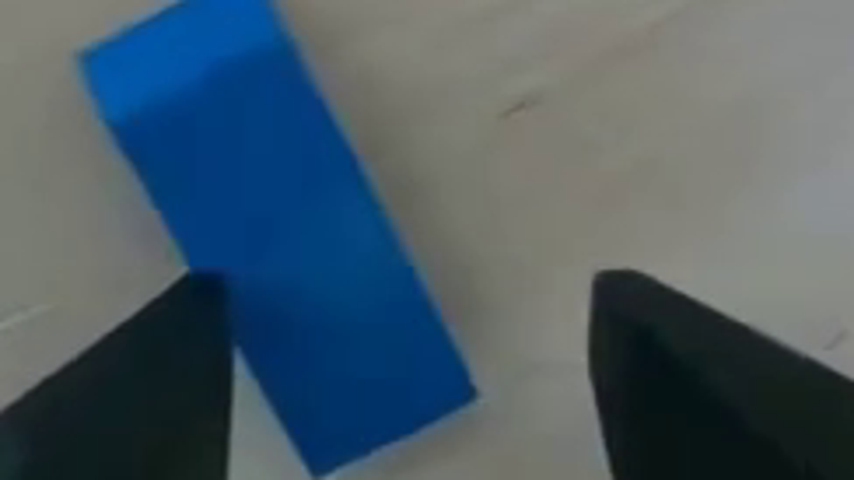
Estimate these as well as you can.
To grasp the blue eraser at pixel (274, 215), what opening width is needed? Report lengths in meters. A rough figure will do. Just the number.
0.02
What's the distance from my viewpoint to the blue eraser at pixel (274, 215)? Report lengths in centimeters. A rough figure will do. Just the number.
10
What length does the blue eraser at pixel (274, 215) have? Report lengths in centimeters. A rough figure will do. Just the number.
5
